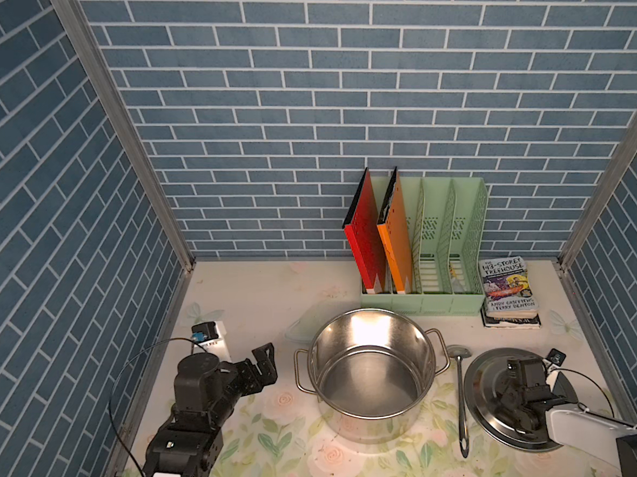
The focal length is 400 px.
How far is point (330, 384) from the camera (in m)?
0.964
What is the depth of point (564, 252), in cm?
125.2
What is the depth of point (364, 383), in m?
0.975
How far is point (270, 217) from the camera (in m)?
1.152
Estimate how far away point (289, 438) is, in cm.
87.9
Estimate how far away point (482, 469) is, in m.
0.842
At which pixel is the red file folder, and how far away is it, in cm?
(361, 224), 90.2 cm
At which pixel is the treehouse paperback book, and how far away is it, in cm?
(508, 294), 108.6 cm
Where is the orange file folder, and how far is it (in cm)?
(391, 222), 90.5 cm
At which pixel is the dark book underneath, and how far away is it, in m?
(534, 320), 1.068 m
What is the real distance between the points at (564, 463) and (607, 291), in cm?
48.6
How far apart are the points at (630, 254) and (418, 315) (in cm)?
54.3
